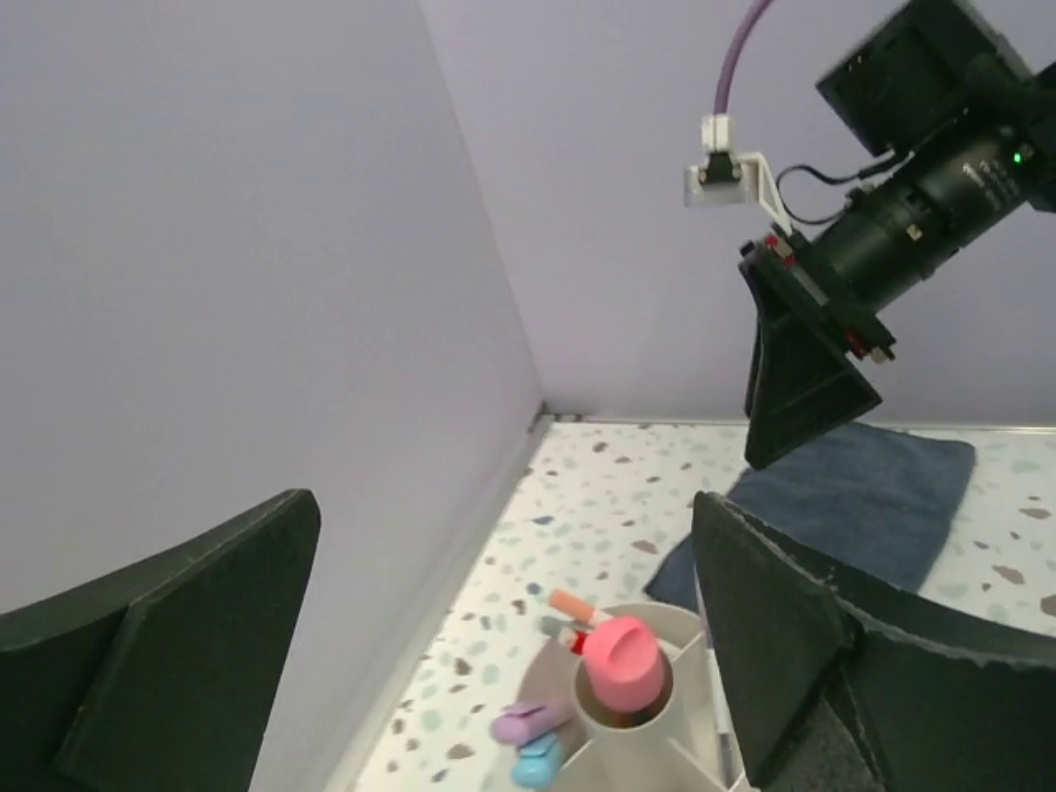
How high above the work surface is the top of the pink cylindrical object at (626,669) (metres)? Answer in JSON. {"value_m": 0.162}
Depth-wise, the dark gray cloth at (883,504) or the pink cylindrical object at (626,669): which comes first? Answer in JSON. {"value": "pink cylindrical object"}
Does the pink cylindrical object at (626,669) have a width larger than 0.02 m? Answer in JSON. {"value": true}
